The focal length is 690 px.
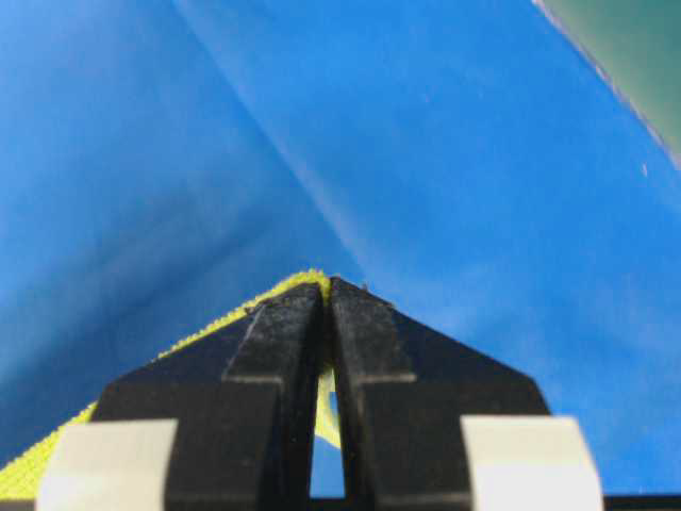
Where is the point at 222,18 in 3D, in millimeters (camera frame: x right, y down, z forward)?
(-61, -133, 373)

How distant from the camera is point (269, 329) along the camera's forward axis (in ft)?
0.365

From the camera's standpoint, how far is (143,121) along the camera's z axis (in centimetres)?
35.6

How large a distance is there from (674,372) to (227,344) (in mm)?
275

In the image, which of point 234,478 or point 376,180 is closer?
point 234,478

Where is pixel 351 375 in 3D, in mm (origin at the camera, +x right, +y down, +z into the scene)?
(2, 15, 96)

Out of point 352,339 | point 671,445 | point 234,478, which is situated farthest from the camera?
point 671,445

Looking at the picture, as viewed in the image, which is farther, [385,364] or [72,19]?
[72,19]

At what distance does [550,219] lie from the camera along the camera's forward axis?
1.099 feet

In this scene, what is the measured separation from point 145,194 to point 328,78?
11.1 cm

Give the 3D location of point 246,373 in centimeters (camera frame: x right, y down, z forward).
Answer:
(-1.2, 1.4, 9.2)

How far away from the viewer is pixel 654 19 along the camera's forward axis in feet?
1.190

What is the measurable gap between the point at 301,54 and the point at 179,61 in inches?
2.56

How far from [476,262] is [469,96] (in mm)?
88

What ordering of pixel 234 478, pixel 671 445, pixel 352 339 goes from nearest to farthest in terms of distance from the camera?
pixel 234 478, pixel 352 339, pixel 671 445

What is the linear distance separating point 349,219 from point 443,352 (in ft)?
0.795

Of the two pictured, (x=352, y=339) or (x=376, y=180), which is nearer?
(x=352, y=339)

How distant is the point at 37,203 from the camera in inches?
13.60

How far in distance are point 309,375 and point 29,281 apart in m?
0.260

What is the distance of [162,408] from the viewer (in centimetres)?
8.1

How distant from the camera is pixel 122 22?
1.228 ft

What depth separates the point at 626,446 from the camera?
12.15 inches

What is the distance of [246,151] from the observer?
13.76 inches
